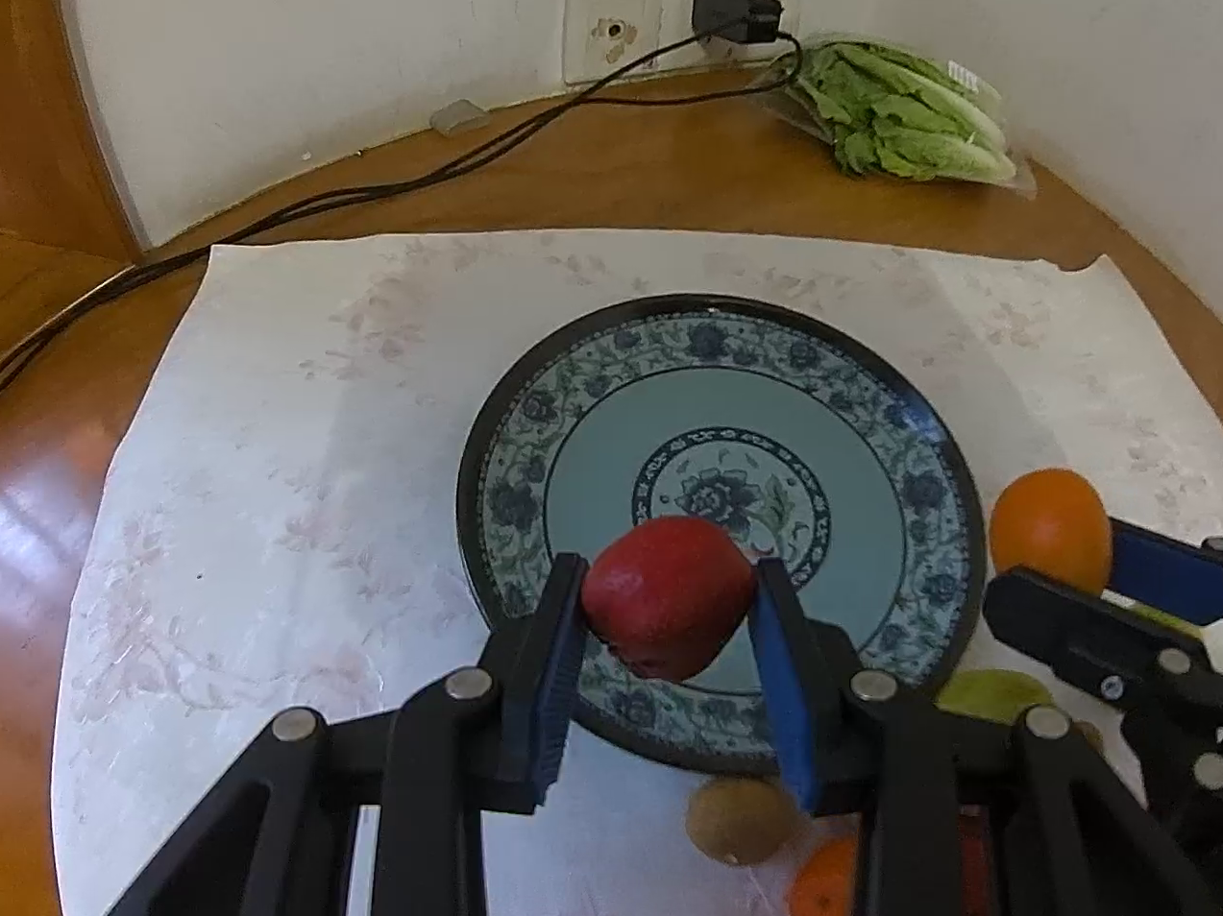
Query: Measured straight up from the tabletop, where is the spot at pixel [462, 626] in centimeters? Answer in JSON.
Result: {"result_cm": 0.0}
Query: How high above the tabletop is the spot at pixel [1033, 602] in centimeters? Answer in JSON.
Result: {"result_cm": 7.6}
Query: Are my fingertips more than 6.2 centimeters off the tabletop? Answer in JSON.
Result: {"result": false}
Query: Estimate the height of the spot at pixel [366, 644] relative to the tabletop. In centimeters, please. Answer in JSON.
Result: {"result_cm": 0.0}
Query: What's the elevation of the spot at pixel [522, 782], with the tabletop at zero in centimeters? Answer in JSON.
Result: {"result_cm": 8.8}
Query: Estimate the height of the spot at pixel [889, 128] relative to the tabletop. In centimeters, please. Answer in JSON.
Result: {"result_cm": 3.2}
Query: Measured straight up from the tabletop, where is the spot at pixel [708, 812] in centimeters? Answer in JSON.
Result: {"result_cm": 1.8}
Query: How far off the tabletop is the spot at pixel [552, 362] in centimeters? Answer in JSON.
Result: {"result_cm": 1.7}
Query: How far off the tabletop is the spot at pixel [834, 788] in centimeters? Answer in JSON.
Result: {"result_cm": 9.2}
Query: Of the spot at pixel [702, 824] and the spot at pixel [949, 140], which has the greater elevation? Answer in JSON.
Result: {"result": "spot at pixel [949, 140]"}
